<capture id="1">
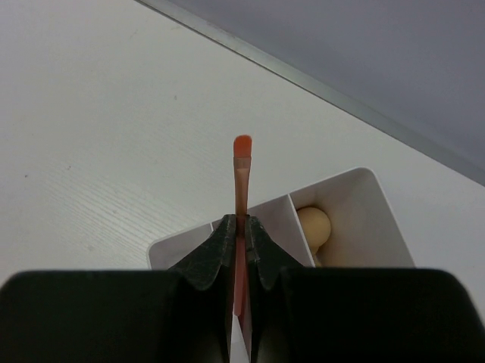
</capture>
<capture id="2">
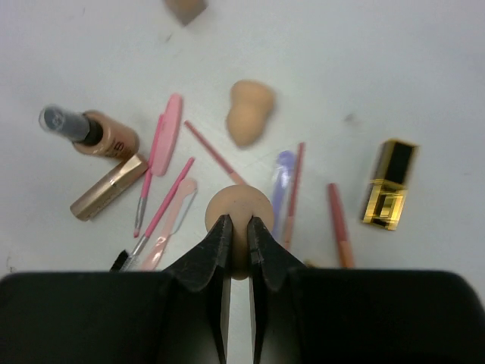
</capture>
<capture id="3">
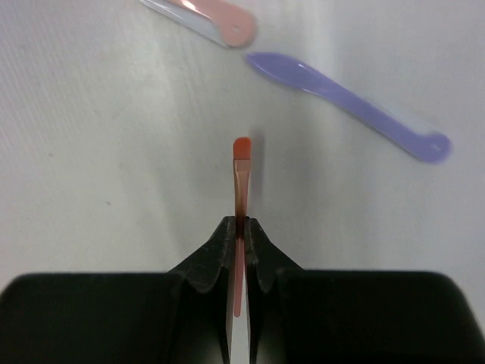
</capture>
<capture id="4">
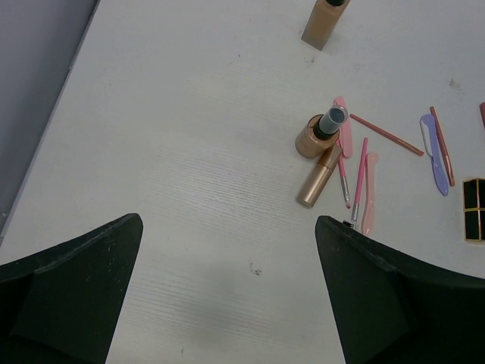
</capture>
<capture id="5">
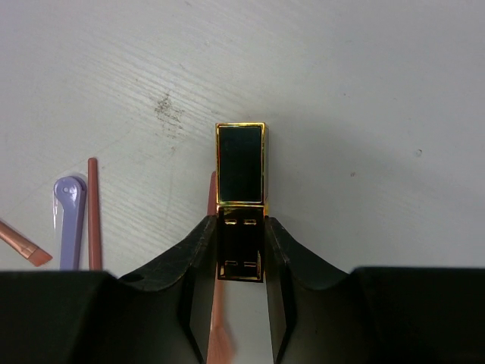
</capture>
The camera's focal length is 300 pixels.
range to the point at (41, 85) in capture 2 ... 29.8 centimetres.
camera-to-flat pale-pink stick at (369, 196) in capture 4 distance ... 35.5 centimetres.
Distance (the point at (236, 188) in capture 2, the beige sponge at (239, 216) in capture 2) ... 2.5 centimetres.
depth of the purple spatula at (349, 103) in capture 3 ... 13.3 centimetres.
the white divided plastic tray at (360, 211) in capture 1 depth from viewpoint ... 19.4 centimetres.
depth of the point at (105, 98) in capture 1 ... 32.0 centimetres.
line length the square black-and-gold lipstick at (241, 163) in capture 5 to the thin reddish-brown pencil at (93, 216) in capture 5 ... 9.1 centimetres.
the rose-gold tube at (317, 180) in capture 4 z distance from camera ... 33.7 centimetres.
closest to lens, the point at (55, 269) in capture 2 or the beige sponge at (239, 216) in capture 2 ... The beige sponge at (239, 216) in capture 2.
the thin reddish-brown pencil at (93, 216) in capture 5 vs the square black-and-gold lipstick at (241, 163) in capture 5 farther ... The thin reddish-brown pencil.
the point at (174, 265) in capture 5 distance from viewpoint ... 8.3 centimetres.
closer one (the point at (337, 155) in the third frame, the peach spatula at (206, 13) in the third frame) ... The peach spatula at (206, 13) in the third frame.
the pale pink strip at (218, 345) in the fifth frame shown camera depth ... 17.6 centimetres.
